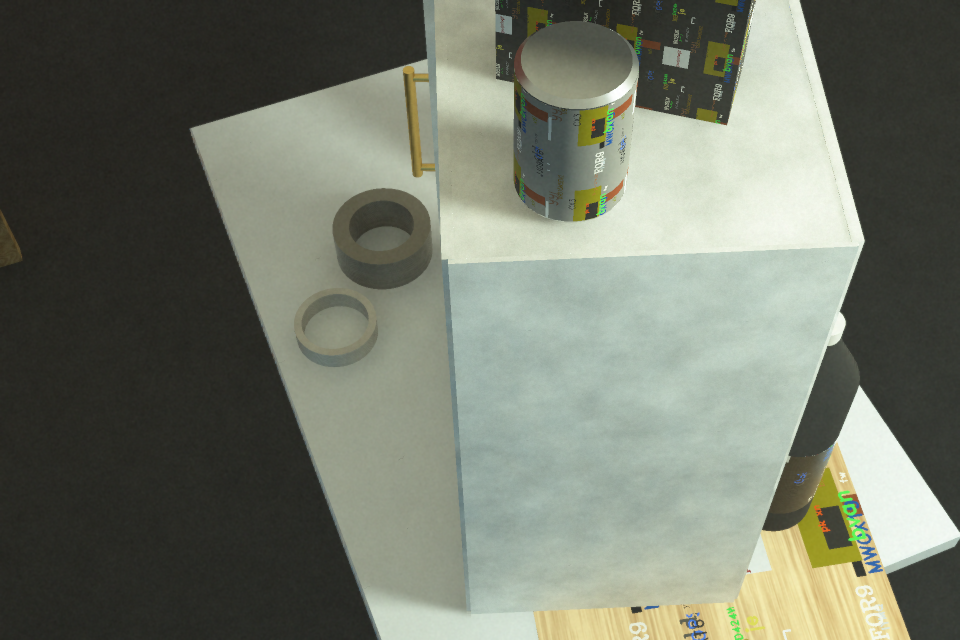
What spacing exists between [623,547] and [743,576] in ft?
0.48

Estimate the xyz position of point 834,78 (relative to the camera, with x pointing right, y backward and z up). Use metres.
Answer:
(0.721, -2.622, 0.491)

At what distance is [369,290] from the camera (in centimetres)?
150.8

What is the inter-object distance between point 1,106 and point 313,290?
141.6 cm

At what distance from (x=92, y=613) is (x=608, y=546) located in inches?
44.08

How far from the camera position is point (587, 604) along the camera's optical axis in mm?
1266

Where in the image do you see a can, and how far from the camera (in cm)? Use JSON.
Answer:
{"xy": [573, 119], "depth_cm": 74.9}

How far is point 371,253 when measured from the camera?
1.48 m

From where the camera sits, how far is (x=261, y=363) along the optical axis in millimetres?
2248

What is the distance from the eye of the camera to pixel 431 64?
1071 mm

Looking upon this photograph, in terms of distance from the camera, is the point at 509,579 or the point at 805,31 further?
the point at 509,579

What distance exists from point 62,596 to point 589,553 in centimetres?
114.1

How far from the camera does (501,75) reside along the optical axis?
0.90 m

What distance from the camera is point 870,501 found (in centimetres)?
133.7

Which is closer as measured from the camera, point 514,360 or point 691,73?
point 691,73

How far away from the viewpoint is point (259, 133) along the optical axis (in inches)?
65.22

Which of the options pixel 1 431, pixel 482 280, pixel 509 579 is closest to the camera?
pixel 482 280

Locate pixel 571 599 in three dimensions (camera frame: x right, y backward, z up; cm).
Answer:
(8.9, -125.4, -27.2)
